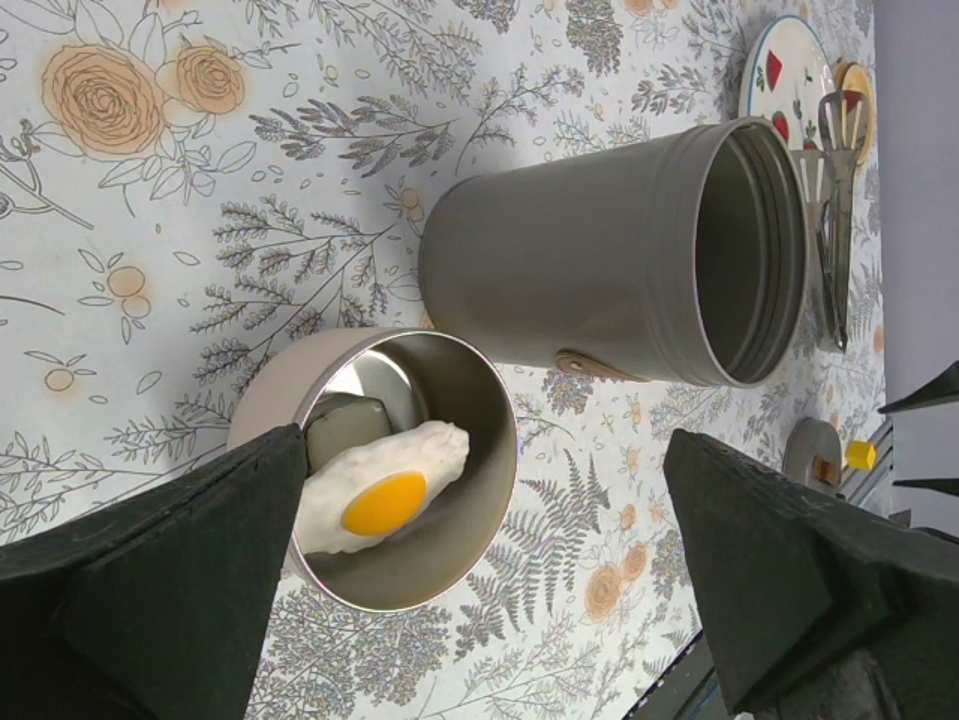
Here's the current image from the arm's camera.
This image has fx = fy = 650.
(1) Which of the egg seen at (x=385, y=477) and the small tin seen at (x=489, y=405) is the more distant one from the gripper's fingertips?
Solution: The small tin.
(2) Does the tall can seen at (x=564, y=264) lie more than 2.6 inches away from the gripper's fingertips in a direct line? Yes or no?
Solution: Yes.
